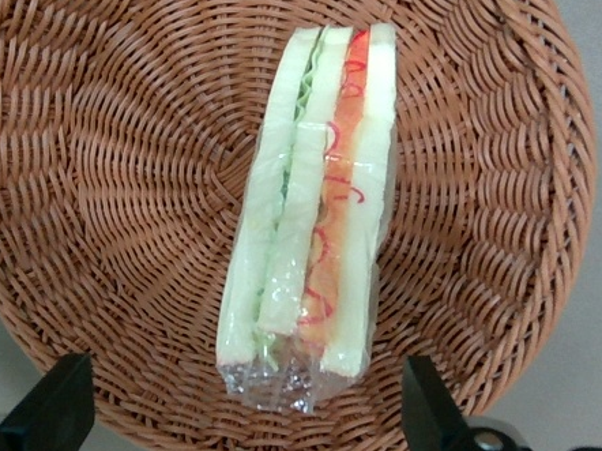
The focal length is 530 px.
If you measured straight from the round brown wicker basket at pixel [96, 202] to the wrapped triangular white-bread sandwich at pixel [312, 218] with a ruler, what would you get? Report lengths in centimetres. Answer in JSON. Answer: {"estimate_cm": 16.5}
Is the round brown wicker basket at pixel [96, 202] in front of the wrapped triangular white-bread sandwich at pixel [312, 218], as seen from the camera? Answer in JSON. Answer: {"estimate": false}
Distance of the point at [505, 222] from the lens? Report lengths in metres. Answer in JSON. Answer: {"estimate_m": 0.240}
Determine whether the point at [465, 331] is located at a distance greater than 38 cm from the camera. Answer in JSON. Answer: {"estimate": false}
